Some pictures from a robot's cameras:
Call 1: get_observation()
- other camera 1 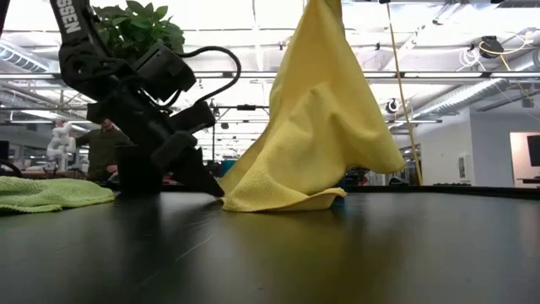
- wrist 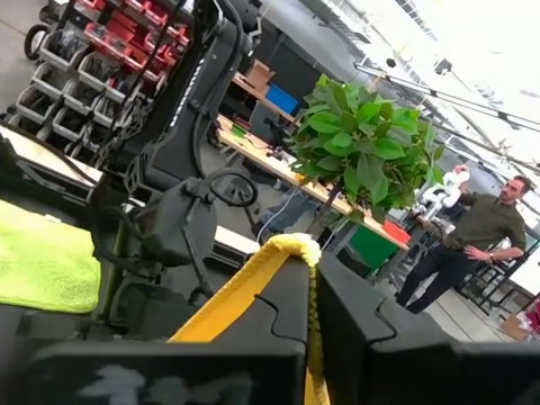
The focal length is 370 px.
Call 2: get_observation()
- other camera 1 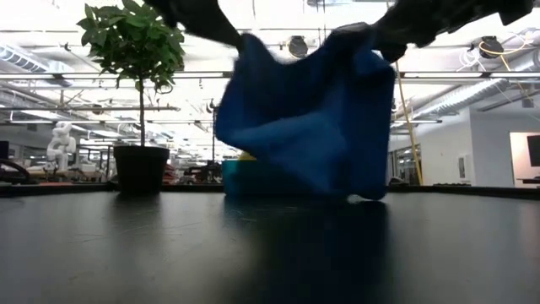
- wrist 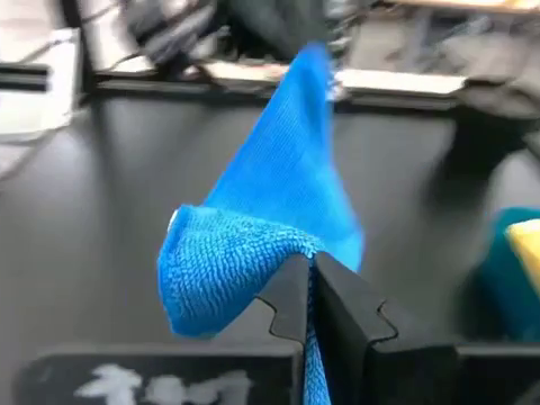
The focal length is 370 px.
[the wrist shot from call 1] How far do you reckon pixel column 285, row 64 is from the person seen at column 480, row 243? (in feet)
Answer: I get 9.9 feet.
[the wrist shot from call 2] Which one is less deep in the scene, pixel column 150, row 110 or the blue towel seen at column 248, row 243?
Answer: The blue towel seen at column 248, row 243, it seems.
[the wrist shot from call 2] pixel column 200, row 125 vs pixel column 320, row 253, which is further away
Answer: Pixel column 200, row 125 is further.
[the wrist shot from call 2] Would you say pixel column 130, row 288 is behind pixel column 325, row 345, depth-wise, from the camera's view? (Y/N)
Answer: Y
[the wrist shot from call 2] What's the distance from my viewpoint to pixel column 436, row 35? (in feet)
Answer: It's 9.9 feet away.
